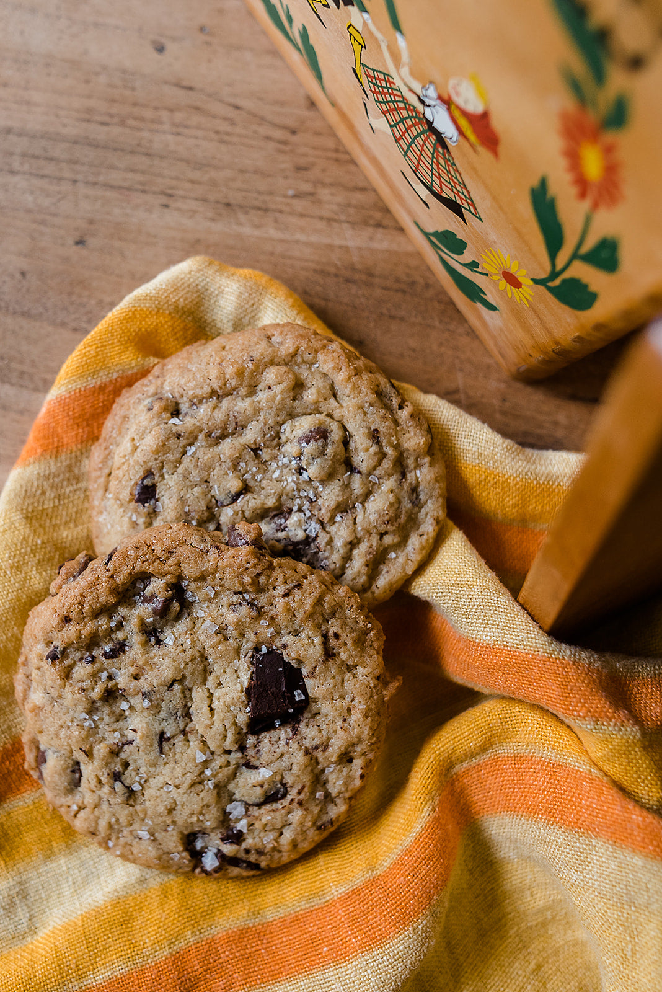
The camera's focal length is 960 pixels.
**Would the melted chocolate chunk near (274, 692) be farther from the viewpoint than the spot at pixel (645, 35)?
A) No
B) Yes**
B)

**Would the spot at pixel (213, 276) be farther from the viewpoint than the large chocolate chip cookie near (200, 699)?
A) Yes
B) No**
A)

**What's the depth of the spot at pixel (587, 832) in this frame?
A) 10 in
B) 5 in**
A)

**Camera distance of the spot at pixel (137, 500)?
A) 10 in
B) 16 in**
A)

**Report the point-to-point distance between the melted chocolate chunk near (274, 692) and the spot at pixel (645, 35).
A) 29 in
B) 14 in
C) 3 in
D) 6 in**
D)

